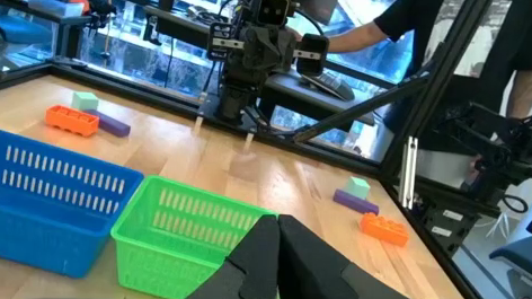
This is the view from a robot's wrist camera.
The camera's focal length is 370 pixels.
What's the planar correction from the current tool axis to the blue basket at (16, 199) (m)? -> 0.238 m to the left and 0.097 m down
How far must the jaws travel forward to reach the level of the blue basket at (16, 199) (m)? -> 0.232 m
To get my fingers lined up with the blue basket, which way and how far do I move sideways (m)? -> 0.238 m to the left
